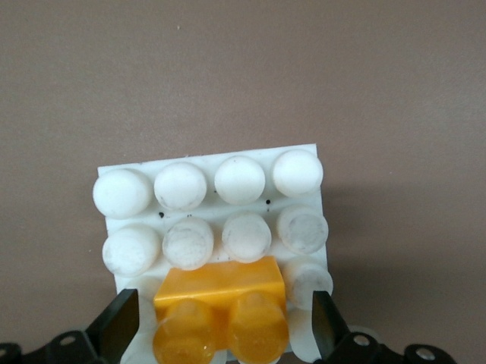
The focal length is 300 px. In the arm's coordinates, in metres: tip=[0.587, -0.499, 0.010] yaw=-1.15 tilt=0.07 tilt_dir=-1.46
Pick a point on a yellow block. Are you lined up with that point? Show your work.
Yellow block: at (220, 307)
Where the gripper would land: (226, 296)
Gap right in the image ≈ -0.002 m
Gap up in the image ≈ 0.004 m
Image right, in the arm's axes = (cos(yaw), sin(yaw)) = (cos(-1.15), sin(-1.15)) = (0.408, -0.913)
Image up, in the arm's axes = (-sin(yaw), cos(yaw)) = (0.913, 0.408)
Move = gap right · image right + gap up · image up = -0.002 · (0.408, -0.913) + 0.004 · (0.913, 0.408) = (0.003, 0.003) m
Target = tip + move = (0.587, -0.499) + (0.003, 0.003) = (0.590, -0.496) m
Distance to move = √(0.003² + 0.003²) = 0.004 m
Lined up (within 0.02 m)? 0.004 < 0.02, so yes
